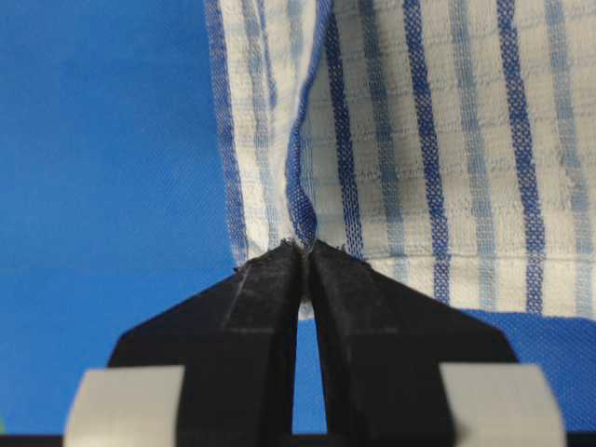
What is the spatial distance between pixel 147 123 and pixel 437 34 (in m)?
0.104

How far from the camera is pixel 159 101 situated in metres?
0.214

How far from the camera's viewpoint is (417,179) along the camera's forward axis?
0.636ft

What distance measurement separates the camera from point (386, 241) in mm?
202

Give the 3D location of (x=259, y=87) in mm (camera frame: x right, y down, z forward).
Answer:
(-11, -48, 203)

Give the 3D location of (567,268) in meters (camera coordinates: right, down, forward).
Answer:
(0.081, 0.011, 0.178)

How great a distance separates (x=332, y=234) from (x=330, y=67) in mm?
55

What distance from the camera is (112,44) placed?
0.216 metres

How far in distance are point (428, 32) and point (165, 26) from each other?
8.9 cm

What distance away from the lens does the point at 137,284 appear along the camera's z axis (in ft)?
0.771

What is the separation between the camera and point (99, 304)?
244 mm

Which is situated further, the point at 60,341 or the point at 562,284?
the point at 60,341

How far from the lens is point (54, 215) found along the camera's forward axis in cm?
24.3

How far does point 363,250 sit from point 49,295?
13.5 cm

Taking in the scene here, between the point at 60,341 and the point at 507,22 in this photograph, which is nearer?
the point at 507,22

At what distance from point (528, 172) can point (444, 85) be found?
1.44 inches

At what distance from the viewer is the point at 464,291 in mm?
193

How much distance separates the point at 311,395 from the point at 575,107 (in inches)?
5.27

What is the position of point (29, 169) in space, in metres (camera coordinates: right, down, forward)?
(-0.105, -0.024, 0.242)

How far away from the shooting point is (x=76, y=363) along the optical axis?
0.839 ft
